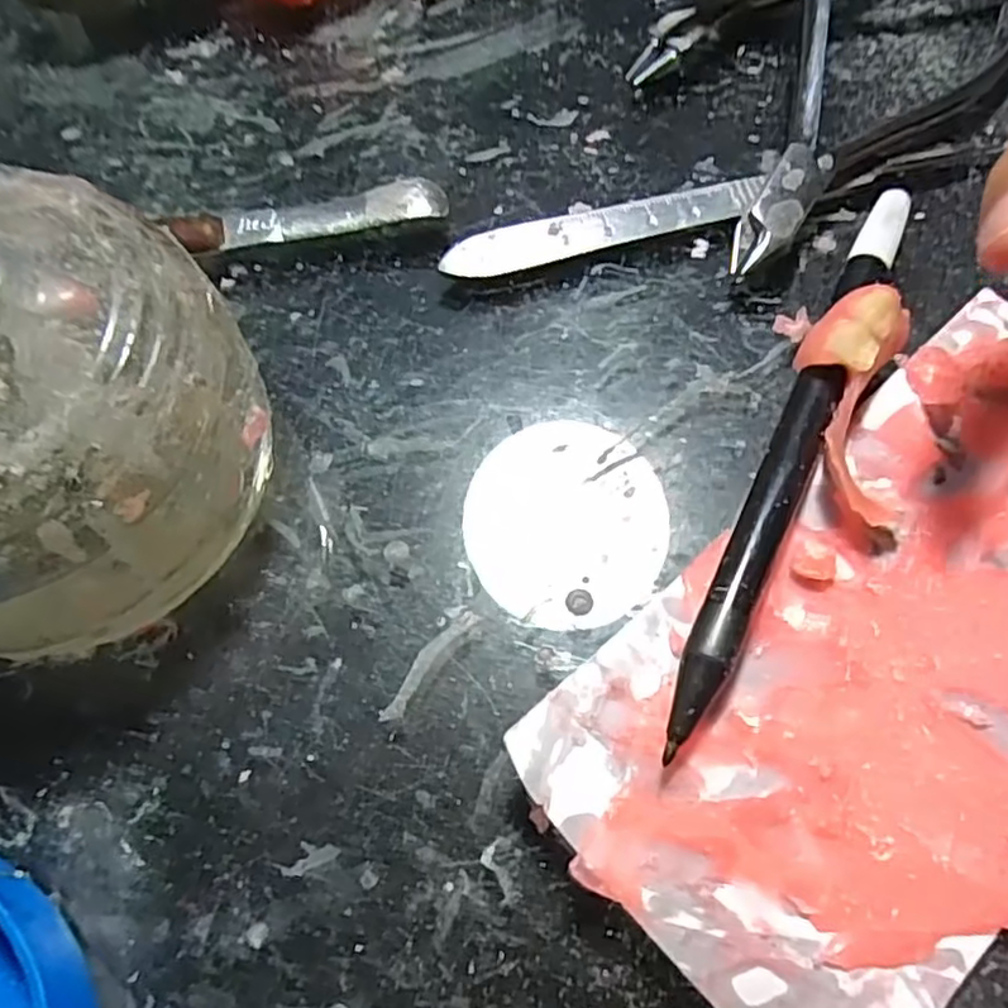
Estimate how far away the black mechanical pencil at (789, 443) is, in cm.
15.0
